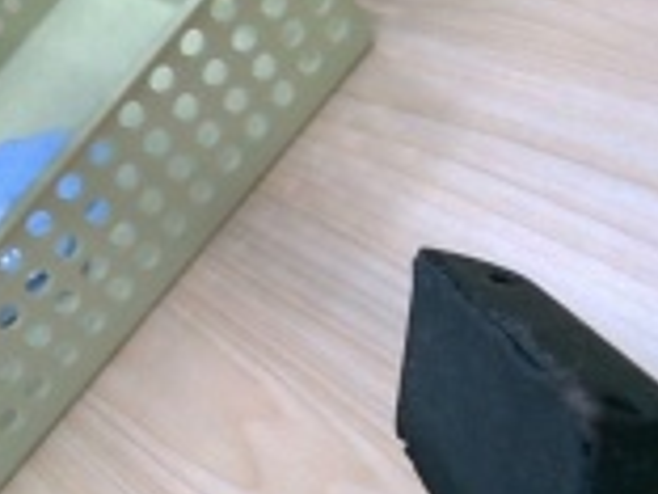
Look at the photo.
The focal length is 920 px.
- Depth reading at the point at (73, 90)? I need it in cm.
= 42.2
- How far is the point at (191, 82) from me, looking through this camera? I need it in cm.
= 29.7
- Distance of the point at (10, 247) from the lens? I need it in cm.
= 27.1
- What depth does the camera see the point at (613, 453) at? I need it in cm.
= 7.5
- Can you tell how far the point at (385, 40) is from the camera? I need it in cm.
= 35.6
- Checking: how far is the point at (385, 40) from the point at (613, 453)? I need it in cm.
= 29.6
- Say whether the point at (6, 453) is located less than 39 cm from the camera that shot this. (Y/N)
= Y
